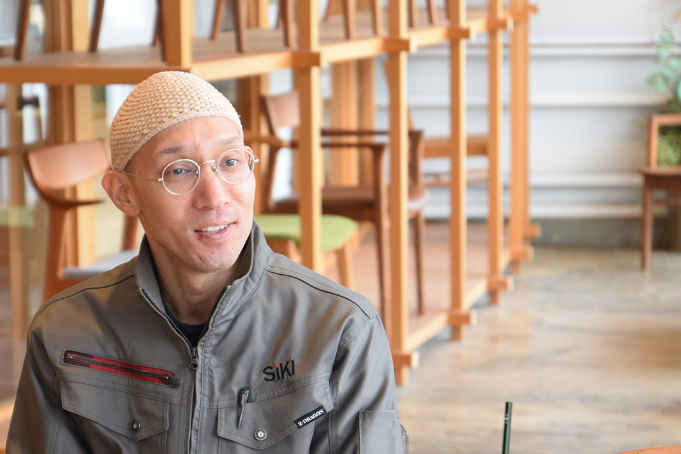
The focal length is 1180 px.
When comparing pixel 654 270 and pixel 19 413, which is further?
pixel 654 270

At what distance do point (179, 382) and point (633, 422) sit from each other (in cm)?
311

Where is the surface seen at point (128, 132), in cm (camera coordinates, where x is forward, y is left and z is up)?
(188, 34, 15)

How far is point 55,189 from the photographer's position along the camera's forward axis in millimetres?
3718

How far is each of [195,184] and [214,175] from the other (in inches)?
1.4

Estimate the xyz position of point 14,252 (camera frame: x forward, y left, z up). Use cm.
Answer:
(419, 118, -9)

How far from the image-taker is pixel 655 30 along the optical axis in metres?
8.28

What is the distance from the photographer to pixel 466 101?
28.6ft

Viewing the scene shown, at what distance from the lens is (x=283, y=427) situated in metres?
1.70

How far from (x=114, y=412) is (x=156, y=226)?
308 mm

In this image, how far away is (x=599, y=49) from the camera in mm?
8363

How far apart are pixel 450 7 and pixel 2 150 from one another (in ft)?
7.72

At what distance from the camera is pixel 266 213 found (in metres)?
5.61

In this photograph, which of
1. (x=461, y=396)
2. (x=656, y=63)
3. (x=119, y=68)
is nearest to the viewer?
(x=119, y=68)

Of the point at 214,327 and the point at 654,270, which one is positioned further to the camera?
the point at 654,270

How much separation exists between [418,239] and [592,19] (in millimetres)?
3232

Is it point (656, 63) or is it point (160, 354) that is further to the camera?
point (656, 63)

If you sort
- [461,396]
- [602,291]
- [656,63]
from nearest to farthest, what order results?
[461,396]
[602,291]
[656,63]

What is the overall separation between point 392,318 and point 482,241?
2.97 metres

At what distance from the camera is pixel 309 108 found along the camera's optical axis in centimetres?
420

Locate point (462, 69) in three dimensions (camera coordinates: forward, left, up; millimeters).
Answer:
(5518, -559, 723)

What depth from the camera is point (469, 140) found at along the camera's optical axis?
294 inches

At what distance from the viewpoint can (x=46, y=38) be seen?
173 inches
